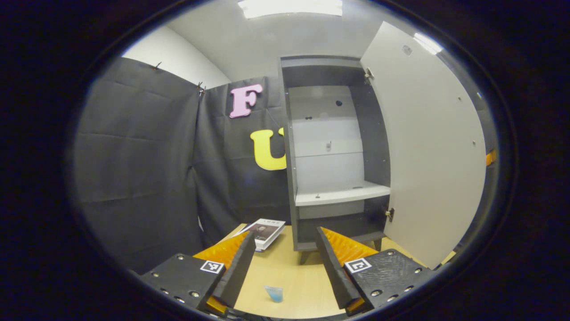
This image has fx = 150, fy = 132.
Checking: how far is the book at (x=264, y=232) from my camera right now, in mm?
688 millimetres

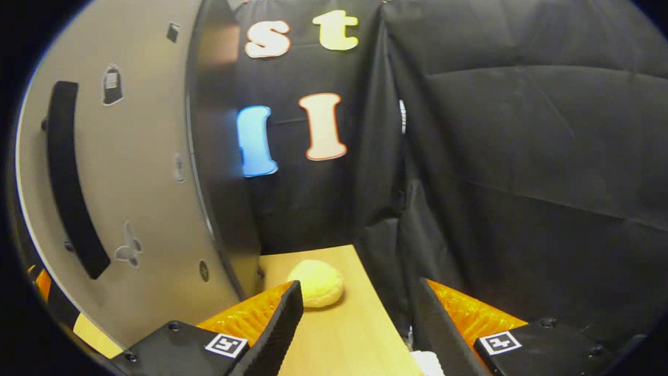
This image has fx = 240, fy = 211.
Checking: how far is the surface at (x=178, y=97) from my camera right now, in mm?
271 millimetres

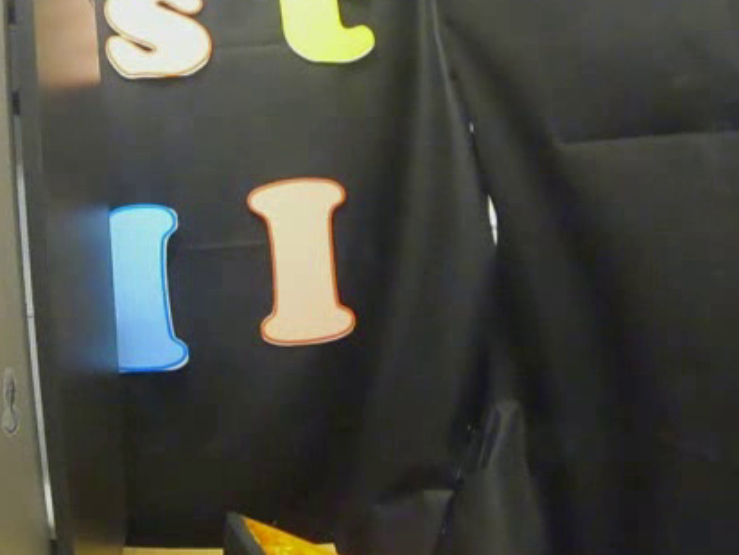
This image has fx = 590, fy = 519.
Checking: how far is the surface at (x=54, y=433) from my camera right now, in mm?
332 millimetres

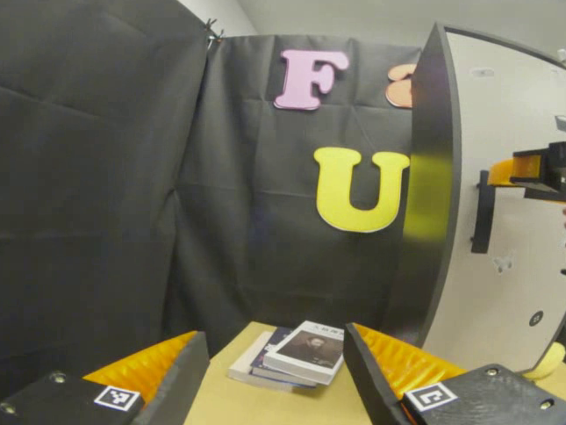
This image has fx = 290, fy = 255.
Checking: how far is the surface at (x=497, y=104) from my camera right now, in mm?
422 millimetres

